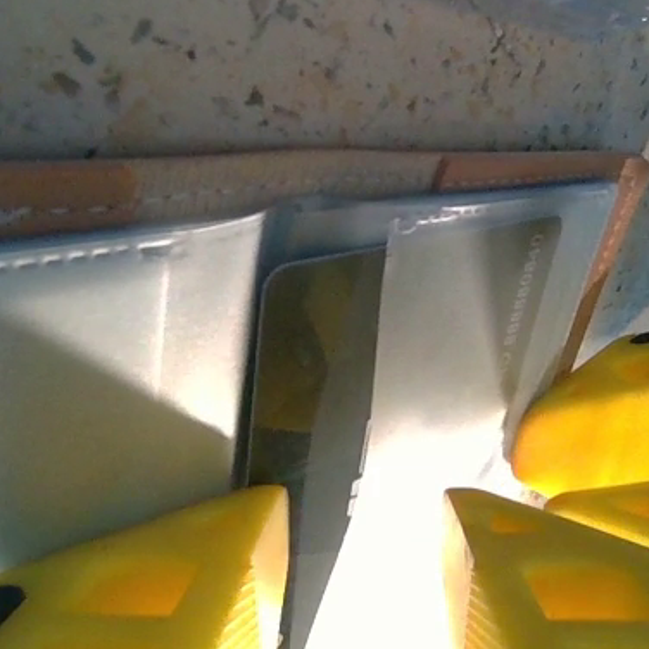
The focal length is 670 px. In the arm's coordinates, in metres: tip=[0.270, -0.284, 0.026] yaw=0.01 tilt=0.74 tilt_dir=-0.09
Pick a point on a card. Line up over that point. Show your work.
Card: pixel (318, 363)
Where the gripper would land: (320, 484)
Error right in the picture ≈ 0.000 m
Error up in the picture ≈ 0.022 m
Picture right, in the arm's axes = (cos(yaw), sin(yaw)) = (cos(0.01), sin(0.01)) = (1.000, 0.010)
Picture up, in the arm's axes = (-sin(yaw), cos(yaw)) = (-0.010, 1.000)
Move = error right × picture right + error up × picture up = 0.000 × (1.000, 0.010) + 0.022 × (-0.010, 1.000) = (0.000, 0.022) m
New position = tip + move = (0.270, -0.284) + (0.000, 0.022) = (0.270, -0.262) m
Length of the move = √(0.000² + 0.022²) = 0.022 m
Lined up before the move (within 0.02 m)? 0.022 ≥ 0.02, so no
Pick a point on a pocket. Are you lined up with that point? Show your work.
Pocket: pixel (465, 320)
Where the gripper would land: (320, 484)
Error right in the picture ≈ 0.028 m
Error up in the picture ≈ 0.016 m
Picture right, in the arm's axes = (cos(yaw), sin(yaw)) = (cos(0.01), sin(0.01)) = (1.000, 0.010)
Picture up, in the arm's axes = (-sin(yaw), cos(yaw)) = (-0.010, 1.000)
Move = error right × picture right + error up × picture up = 0.028 × (1.000, 0.010) + 0.016 × (-0.010, 1.000) = (0.028, 0.016) m
New position = tip + move = (0.270, -0.284) + (0.028, 0.016) = (0.298, -0.268) m
Length of the move = √(0.028² + 0.016²) = 0.032 m
Lined up (within 0.02 m)? 0.032 ≥ 0.02, so no
